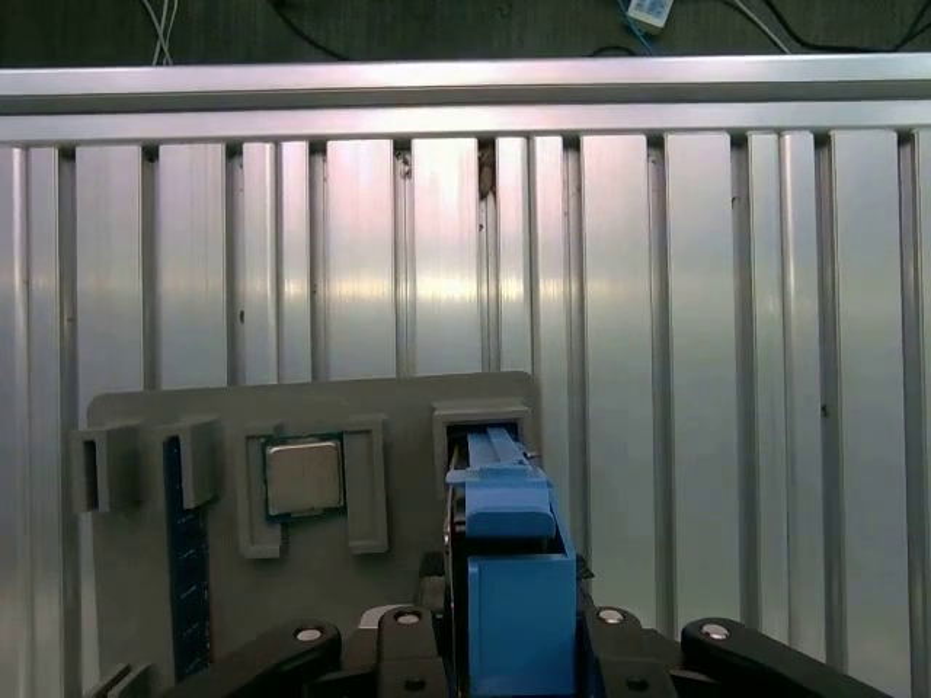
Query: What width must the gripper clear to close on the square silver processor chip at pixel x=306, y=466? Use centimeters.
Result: 3
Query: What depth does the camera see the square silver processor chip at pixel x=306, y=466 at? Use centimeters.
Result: 25
